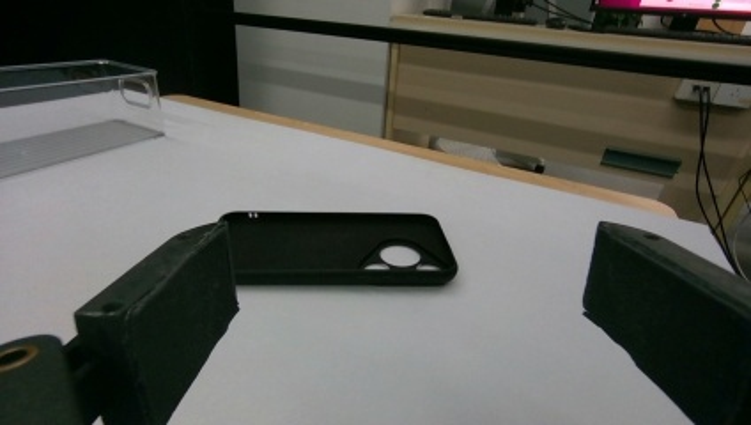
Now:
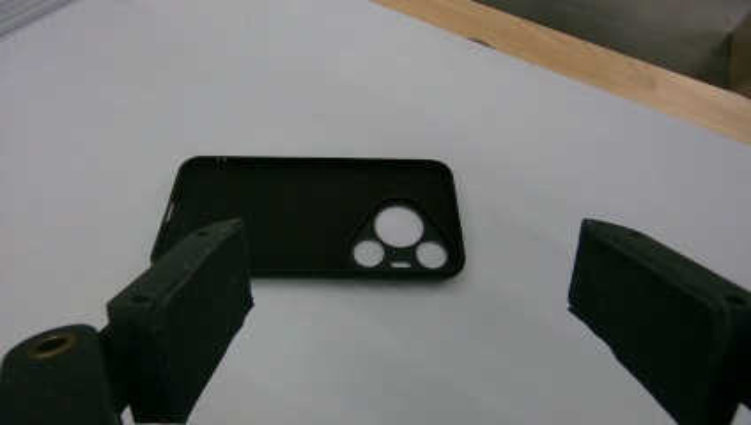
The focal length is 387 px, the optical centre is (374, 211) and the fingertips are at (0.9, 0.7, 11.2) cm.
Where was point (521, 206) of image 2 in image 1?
[499, 245]
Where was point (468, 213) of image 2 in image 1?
[456, 248]
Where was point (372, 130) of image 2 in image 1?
[373, 203]
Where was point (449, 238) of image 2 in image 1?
[443, 259]
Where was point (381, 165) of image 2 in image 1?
[382, 219]
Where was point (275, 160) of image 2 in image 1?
[297, 214]
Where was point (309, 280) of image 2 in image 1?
[325, 287]
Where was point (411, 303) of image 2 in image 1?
[416, 300]
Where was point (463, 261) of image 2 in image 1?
[456, 267]
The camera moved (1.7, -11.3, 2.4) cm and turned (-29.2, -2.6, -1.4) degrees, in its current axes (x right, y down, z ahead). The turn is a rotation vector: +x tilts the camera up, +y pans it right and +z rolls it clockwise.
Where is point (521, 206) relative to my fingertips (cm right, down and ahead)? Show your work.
Match in image 1: (499, 245)
Lens distortion: small
With the camera's turn undone = (499, 245) rotated by (29.2, 2.6, 1.4) degrees = (533, 40)
Parallax in y = 40 - 206 = -166 px
Pixels from centre = 40 - 211 = -171 px
Depth = (focal length * move down - pixels from centre * move ahead) / parallax = (387 * (-11.3) - (-171) * 2.4) / (-166) = (-4373.1 - (-410.4)) / (-166) = -3962.7 / (-166) = 23.9 cm
Right of the camera = (x - centre x) * depth / focal length = (521 - 374) * 23.9 / 387 = 9.1 cm
Down from the camera = (y - centre y) * depth / focal length = (206 - 211) * 23.9 / 387 = -0.3 cm
Offset = (right, down, depth) - fingertips = (9.1, -0.3, 23.9) - (0.9, 0.7, 11.2) = (8.2, -1.0, 12.7) cm
Between the fingers? no
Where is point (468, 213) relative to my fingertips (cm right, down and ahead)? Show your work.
Match in image 1: (456, 248)
Lens distortion: small
With the camera's turn undone = (456, 248) rotated by (29.2, 2.6, 1.4) degrees = (484, 43)
Parallax in y = 43 - 213 = -170 px
Pixels from centre = 43 - 211 = -168 px
Depth = (focal length * move down - pixels from centre * move ahead) / parallax = (387 * (-11.3) - (-168) * 2.4) / (-170) = (-4373.1 - (-403.2)) / (-170) = -3969.9 / (-170) = 23.4 cm
Right of the camera = (x - centre x) * depth / focal length = (468 - 374) * 23.4 / 387 = 5.7 cm
Down from the camera = (y - centre y) * depth / focal length = (213 - 211) * 23.4 / 387 = 0.1 cm
Offset = (right, down, depth) - fingertips = (5.7, 0.1, 23.4) - (0.9, 0.7, 11.2) = (4.8, -0.6, 12.2) cm
Between the fingers? no
